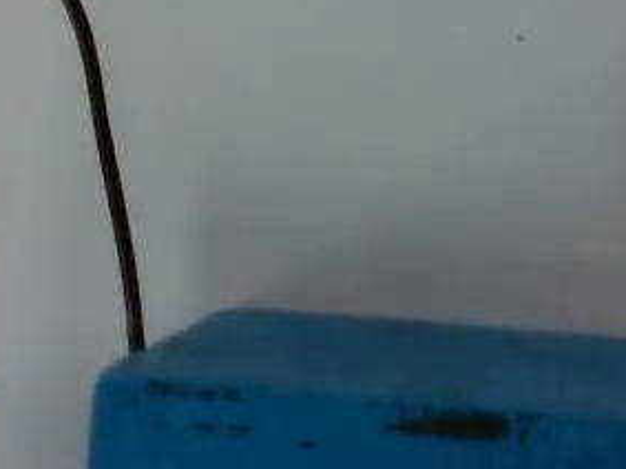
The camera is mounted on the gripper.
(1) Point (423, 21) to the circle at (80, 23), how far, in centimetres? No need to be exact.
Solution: Roughly 4 cm.
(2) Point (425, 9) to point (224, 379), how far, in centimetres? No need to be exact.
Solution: Roughly 6 cm.
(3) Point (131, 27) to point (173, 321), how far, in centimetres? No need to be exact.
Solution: Roughly 4 cm.
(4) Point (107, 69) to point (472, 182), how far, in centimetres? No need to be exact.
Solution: Roughly 5 cm.
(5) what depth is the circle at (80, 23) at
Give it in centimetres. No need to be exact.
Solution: It's 16 cm away.
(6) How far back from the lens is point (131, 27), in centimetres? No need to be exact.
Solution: Roughly 16 cm.
